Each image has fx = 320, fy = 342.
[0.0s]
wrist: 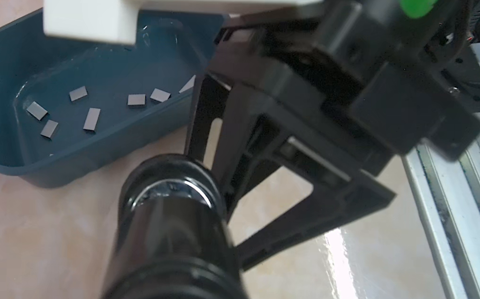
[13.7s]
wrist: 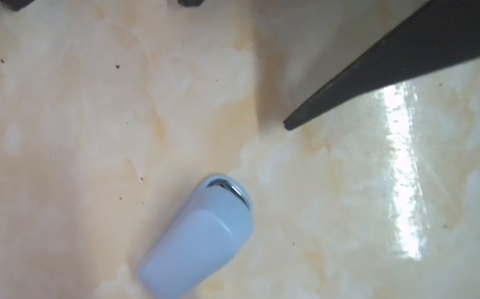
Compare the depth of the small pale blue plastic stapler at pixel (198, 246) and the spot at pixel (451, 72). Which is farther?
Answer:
the spot at pixel (451, 72)
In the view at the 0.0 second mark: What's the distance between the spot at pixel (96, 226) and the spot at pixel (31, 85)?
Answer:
18.0 centimeters
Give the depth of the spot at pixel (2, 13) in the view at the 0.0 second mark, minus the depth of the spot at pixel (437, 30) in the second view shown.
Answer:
27.9 centimeters
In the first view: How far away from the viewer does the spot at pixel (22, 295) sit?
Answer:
23.5 centimeters
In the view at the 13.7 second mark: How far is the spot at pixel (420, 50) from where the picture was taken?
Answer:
10.0 centimeters
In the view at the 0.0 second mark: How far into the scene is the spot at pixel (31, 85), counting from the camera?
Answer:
32.1 centimeters
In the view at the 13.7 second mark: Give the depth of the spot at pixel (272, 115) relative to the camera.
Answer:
15.9 centimeters
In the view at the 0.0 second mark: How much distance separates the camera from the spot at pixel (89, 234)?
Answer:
26.3 centimeters
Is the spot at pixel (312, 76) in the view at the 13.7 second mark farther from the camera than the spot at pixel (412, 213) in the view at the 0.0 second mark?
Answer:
no
